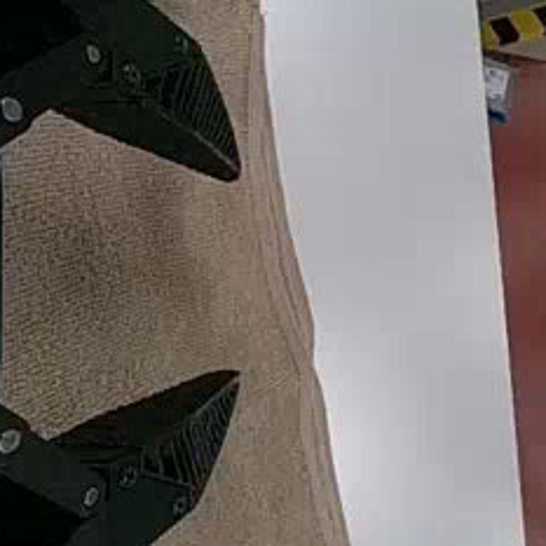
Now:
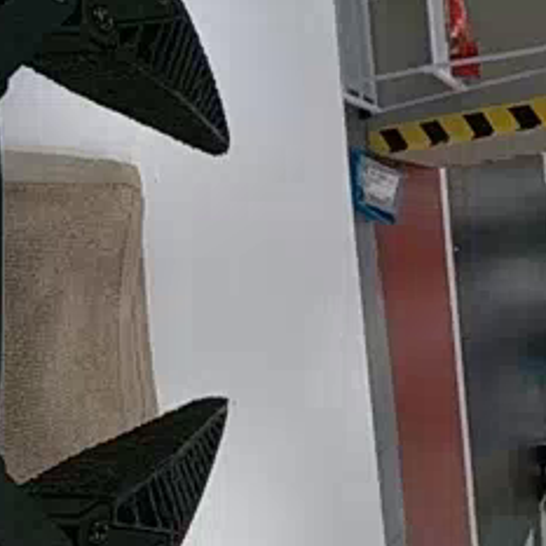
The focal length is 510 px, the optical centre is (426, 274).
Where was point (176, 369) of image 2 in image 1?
[319, 251]
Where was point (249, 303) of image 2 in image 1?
[383, 187]
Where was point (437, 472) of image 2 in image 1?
[543, 377]
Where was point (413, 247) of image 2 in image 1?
[523, 150]
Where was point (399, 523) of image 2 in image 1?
hidden
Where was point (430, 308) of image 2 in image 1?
[540, 214]
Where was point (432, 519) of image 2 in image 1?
[538, 420]
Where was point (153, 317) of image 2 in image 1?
[294, 197]
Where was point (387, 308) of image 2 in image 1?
[496, 214]
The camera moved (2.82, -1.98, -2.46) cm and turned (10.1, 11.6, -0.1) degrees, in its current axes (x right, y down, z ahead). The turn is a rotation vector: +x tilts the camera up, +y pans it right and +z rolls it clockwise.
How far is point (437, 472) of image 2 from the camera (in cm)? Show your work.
Same point in image 1: (543, 377)
Lens distortion: small
Corrected for the turn = (543, 377) rotated by (-10.1, -11.6, 0.1) degrees = (441, 471)
Parallax in x = 441 - 437 = 4 px, too small to triangulate
Estimated depth ≈ 290.8 cm
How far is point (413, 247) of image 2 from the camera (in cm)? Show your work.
Same point in image 1: (523, 150)
Lens distortion: small
Corrected for the turn = (523, 150) rotated by (-10.1, -11.6, 0.1) degrees = (417, 244)
Parallax in x = 417 - 413 = 4 px, too small to triangulate
Estimated depth ≈ 273.9 cm
